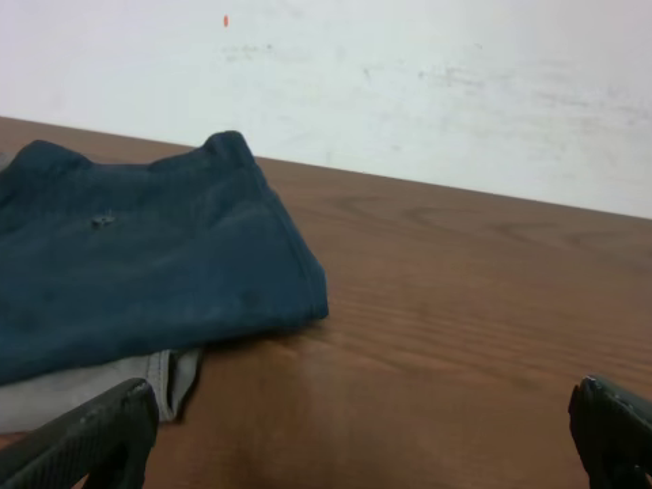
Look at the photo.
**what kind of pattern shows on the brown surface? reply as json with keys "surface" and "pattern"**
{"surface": "brown tabletop", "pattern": "wood grain"}

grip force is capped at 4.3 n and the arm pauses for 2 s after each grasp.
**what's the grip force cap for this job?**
the grip force is capped at 4.3 n.

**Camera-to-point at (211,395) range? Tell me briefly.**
It's roughly 28.9cm from the lens.

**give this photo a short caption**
folded cloths on a wooden table

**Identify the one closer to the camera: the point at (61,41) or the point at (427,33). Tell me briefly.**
The point at (427,33) is nearer the lens.

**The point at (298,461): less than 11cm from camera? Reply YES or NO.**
NO.

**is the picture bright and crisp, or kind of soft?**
a bit soft, with even lighting

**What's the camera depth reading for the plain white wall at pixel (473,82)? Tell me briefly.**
Somewhere near 53.5cm.

